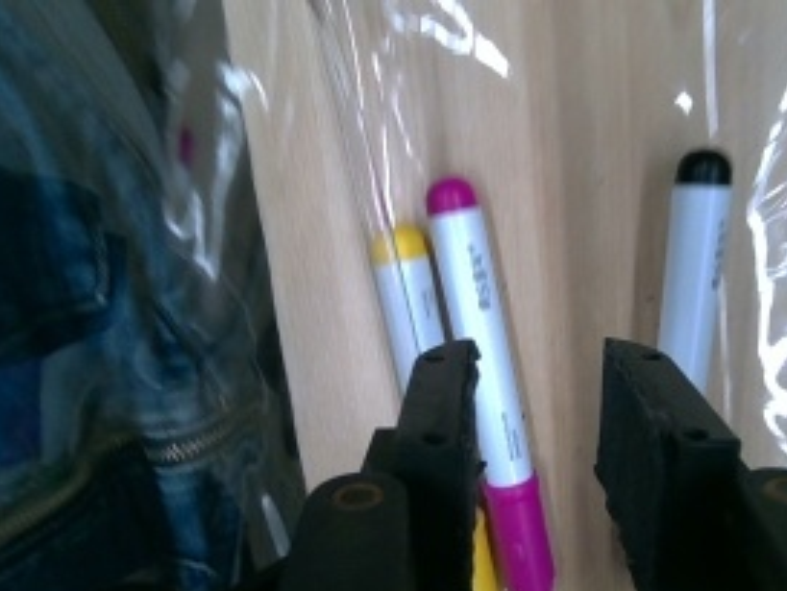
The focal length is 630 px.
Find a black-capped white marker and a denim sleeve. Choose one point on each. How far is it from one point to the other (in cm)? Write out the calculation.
Black-capped white marker: at (693, 272), depth ≈ 16.7 cm
Denim sleeve: at (7, 289), depth ≈ 19.5 cm
Offset across the image ≈ 20.5 cm
Depth offset = 19.5 - 16.7 = 2.8 cm
Straight-line distance = √(offset across the image² + depth offset²) = √(20.5² + 2.8²) = 20.7 cm
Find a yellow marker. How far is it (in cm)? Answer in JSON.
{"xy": [402, 304], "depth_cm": 17.9}
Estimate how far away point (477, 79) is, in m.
0.17
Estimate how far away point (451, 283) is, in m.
0.17
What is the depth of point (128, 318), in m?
0.21
